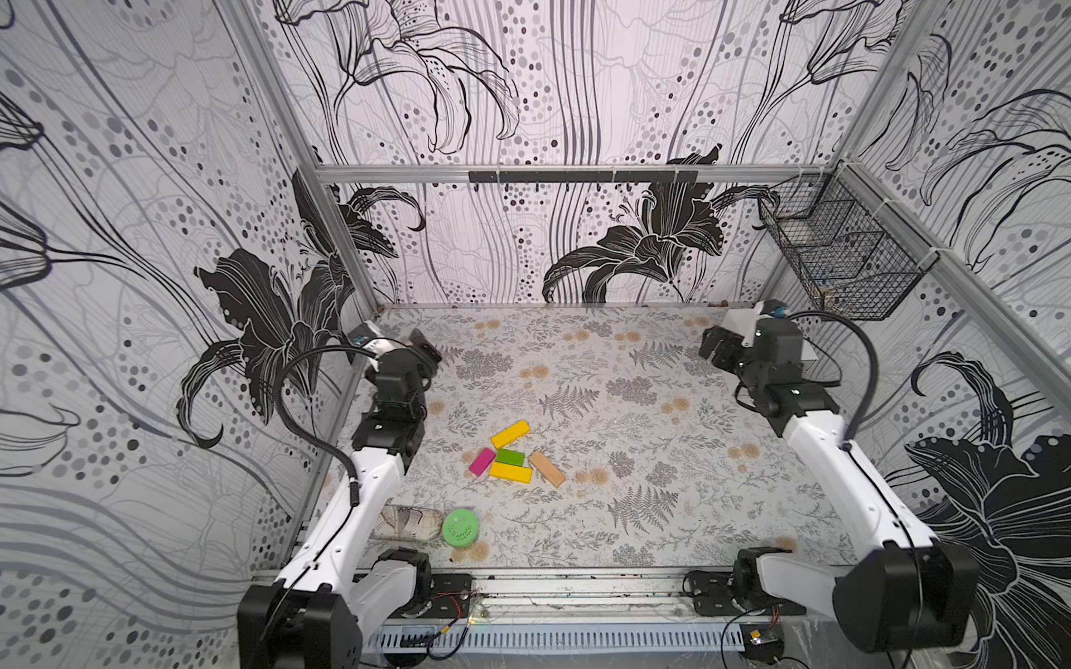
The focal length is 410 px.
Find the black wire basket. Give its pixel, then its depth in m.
(847, 247), 0.908 m
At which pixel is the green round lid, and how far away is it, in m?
(460, 527), 0.791 m
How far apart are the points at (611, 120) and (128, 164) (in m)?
0.800
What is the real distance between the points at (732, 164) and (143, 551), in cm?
127.9
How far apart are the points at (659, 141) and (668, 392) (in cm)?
59.4
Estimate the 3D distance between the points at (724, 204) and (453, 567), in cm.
103.5
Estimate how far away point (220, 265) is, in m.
0.682
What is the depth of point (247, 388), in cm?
75.9
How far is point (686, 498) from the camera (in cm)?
86.9
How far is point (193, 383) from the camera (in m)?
0.644
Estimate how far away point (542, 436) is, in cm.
96.6
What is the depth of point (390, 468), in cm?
53.0
